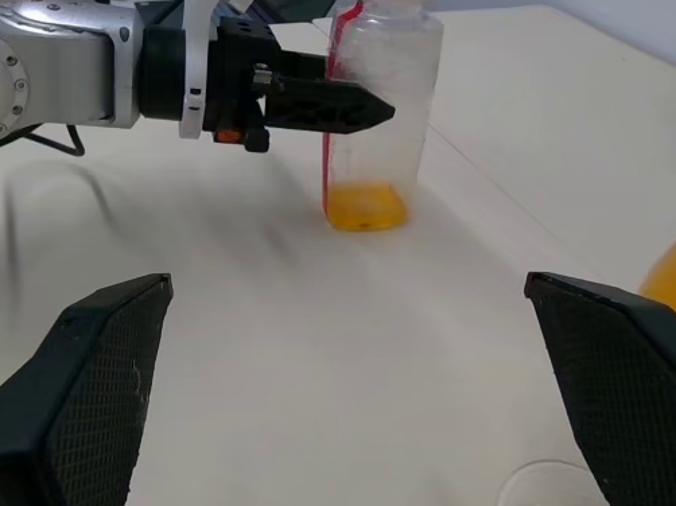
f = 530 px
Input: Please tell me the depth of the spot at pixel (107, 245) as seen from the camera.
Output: approximately 0.303 m
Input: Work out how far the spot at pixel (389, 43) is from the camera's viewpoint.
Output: approximately 0.271 m
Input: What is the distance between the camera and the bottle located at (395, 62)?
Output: approximately 0.277 m
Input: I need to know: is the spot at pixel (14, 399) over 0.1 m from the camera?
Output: no
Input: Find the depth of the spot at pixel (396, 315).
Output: approximately 0.294 m
